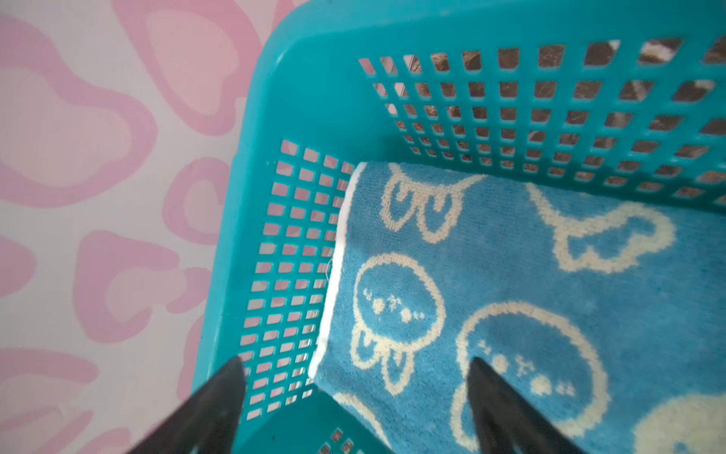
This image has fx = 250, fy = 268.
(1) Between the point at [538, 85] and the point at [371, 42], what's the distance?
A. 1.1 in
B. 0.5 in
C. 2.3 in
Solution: C. 2.3 in
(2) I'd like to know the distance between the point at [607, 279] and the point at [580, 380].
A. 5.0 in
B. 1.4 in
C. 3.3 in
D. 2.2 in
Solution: B. 1.4 in
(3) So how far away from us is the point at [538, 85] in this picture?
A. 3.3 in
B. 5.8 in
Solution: A. 3.3 in
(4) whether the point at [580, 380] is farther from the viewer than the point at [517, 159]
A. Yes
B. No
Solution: B. No
